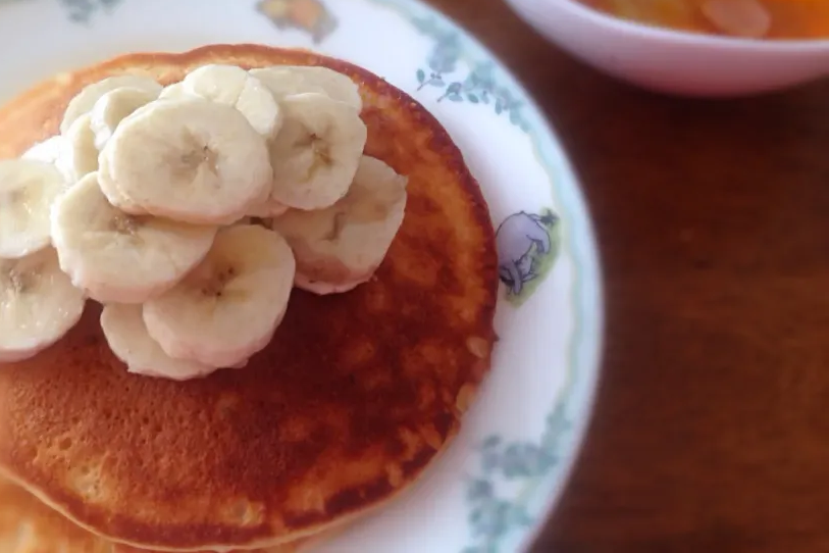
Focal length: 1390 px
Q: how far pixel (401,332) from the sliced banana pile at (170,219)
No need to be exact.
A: ~7 centimetres
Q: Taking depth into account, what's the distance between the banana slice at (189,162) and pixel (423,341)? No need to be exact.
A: ~8 centimetres
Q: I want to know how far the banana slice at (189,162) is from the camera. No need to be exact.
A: ~28 centimetres
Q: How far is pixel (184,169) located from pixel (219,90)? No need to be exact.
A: ~3 centimetres
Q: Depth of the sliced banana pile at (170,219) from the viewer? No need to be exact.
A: ~29 centimetres
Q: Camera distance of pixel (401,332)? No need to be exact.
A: ~32 centimetres
